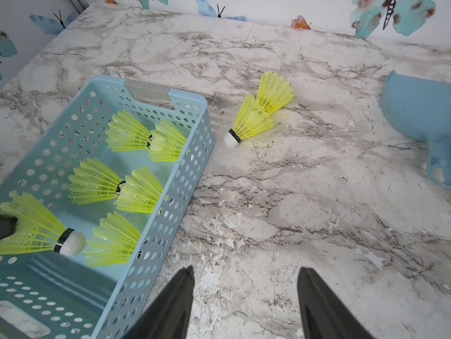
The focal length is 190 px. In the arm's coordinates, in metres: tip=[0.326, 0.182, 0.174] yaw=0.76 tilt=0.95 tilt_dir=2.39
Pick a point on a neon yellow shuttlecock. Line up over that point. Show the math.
Neon yellow shuttlecock: at (140, 193)
Going straight down, the gripper lands at: (253, 280)
Offset right in the image ≈ -0.142 m
Offset up in the image ≈ 0.093 m
Image right, in the arm's axes = (cos(yaw), sin(yaw)) = (cos(0.76), sin(0.76)) = (0.725, 0.689)
Image up, in the arm's axes = (-sin(yaw), cos(yaw)) = (-0.689, 0.725)
Move = offset right · image right + offset up · image up = -0.142 · (0.725, 0.689) + 0.093 · (-0.689, 0.725) = (-0.167, -0.030) m
Goal = tip + move = (0.326, 0.182) + (-0.167, -0.030) = (0.159, 0.152) m
Length of the move = √((-0.167)² + (-0.030)²) = 0.170 m
Already lined up (within 0.02 m)? 0.170 ≥ 0.02, so no
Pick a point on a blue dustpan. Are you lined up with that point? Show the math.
Blue dustpan: at (438, 111)
Going straight down, the gripper lands at: (253, 280)
Offset right in the image ≈ 0.296 m
Offset up in the image ≈ 0.219 m
Image right, in the arm's axes = (cos(yaw), sin(yaw)) = (cos(0.76), sin(0.76)) = (0.725, 0.689)
Image up, in the arm's axes = (-sin(yaw), cos(yaw)) = (-0.689, 0.725)
Move = offset right · image right + offset up · image up = 0.296 · (0.725, 0.689) + 0.219 · (-0.689, 0.725) = (0.064, 0.363) m
Goal = tip + move = (0.326, 0.182) + (0.064, 0.363) = (0.390, 0.545) m
Length of the move = √(0.064² + 0.363²) = 0.369 m
Lined up (within 0.02 m)? 0.369 ≥ 0.02, so no
